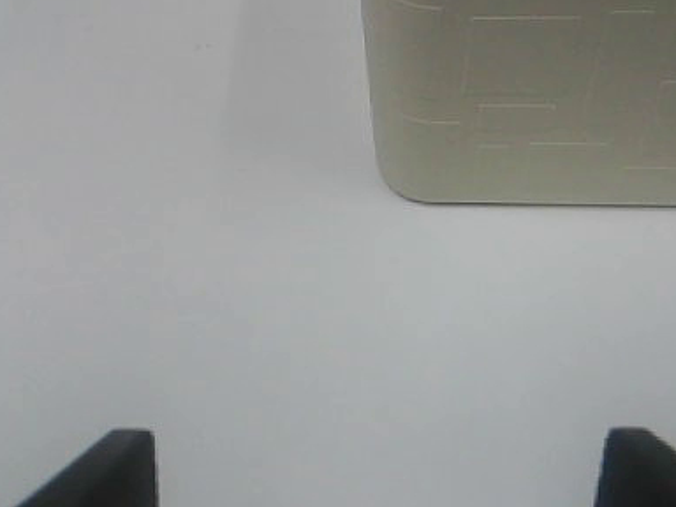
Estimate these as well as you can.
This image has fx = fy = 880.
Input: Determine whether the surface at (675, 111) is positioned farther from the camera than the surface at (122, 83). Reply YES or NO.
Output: NO
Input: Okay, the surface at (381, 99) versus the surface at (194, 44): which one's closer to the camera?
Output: The surface at (381, 99).
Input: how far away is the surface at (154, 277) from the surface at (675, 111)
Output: My estimate is 26.3 centimeters.
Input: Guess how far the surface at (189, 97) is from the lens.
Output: Roughly 53.3 centimeters.
